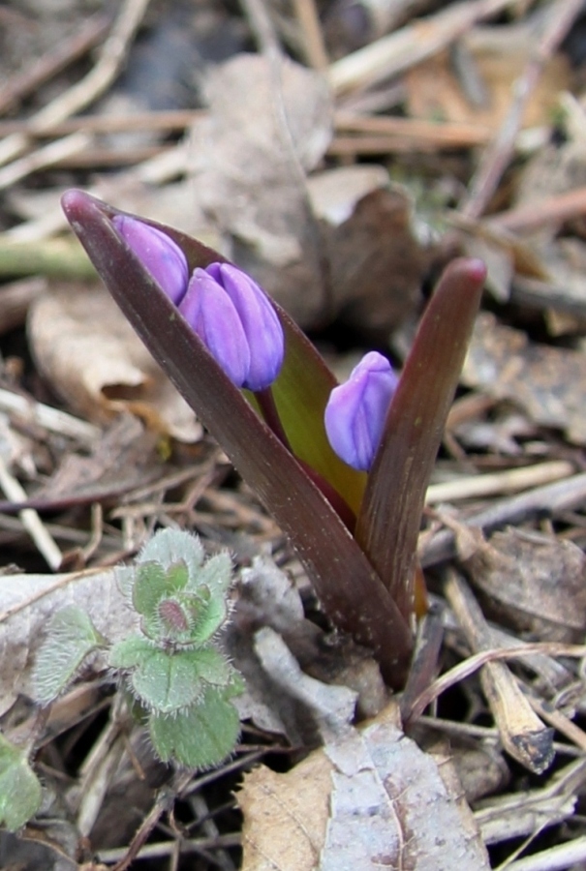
Q: Need depth of the scilla bifolia plant seen at (x=292, y=411) from the camera.
[a] 15 centimetres [b] 8 centimetres [c] 2 centimetres [d] 4 centimetres
A: a
Q: depth of the cluster of purple buds seen at (x=261, y=339)
[a] 14 centimetres [b] 9 centimetres [c] 21 centimetres
A: a
Q: If you stretched a string from the cluster of purple buds seen at (x=261, y=339) straight to the thin stick seen at (x=501, y=685), how long would it be?
[a] 2 centimetres [b] 9 centimetres [c] 5 centimetres
A: c
Q: What's the straight distance from the curled dry leaf seen at (x=102, y=361) over to the scilla bifolia plant seen at (x=292, y=411)?
[a] 3 centimetres [b] 5 centimetres
A: b
Q: From the camera's point of view, is the curved leaf blade seen at (x=416, y=430) more than 20 centimetres away?
[a] Yes [b] No
A: b
Q: Please tell me whether the curled dry leaf seen at (x=102, y=361) or the thin stick seen at (x=501, y=685) is farther from the camera.
[a] the thin stick [b] the curled dry leaf
A: b
Q: Distance of the dead leaf on ground seen at (x=265, y=172) from the lens?
[a] 43 centimetres [b] 84 centimetres [c] 22 centimetres
A: c
